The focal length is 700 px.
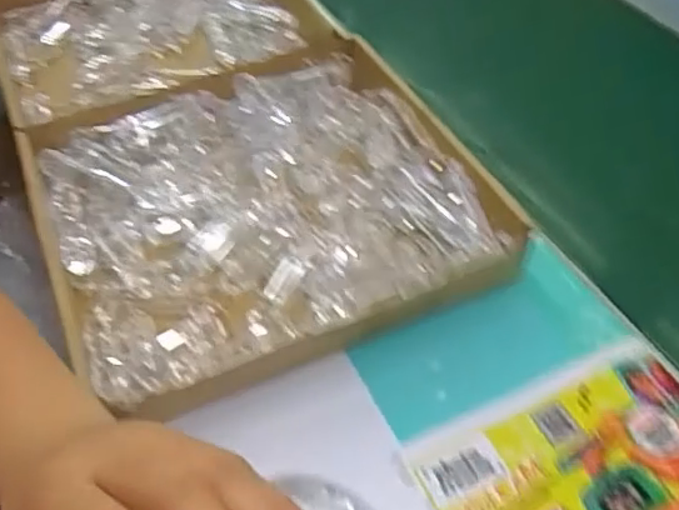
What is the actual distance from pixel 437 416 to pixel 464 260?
0.11 metres

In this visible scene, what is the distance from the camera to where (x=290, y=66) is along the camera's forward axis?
0.62 metres

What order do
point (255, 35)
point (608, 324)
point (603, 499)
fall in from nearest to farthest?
1. point (603, 499)
2. point (608, 324)
3. point (255, 35)

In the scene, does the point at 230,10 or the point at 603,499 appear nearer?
the point at 603,499

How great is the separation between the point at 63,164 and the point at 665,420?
46.5 cm

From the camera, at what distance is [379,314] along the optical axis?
18.11 inches

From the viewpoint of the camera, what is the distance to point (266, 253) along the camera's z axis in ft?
1.68

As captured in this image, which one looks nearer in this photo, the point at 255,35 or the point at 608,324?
the point at 608,324

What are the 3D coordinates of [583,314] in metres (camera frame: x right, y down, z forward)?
(0.164, 0.038, 0.508)

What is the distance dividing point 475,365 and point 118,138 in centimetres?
32.4

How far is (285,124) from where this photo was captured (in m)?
0.59

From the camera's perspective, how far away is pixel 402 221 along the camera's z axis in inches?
21.26

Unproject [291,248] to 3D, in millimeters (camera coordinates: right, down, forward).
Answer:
(-36, -6, 513)

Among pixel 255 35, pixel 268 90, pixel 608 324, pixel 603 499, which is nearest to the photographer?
pixel 603 499

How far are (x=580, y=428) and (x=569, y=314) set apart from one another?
0.08 meters

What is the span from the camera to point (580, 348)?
492mm

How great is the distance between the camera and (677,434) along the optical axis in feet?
1.51

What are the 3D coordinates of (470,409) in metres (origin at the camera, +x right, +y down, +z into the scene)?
(0.080, 0.095, 0.465)

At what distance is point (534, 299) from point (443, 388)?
0.10 metres

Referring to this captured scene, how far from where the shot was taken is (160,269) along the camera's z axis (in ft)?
1.65

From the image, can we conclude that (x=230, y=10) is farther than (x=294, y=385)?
Yes

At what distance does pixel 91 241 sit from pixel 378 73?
0.932 ft

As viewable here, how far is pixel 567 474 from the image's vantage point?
445mm
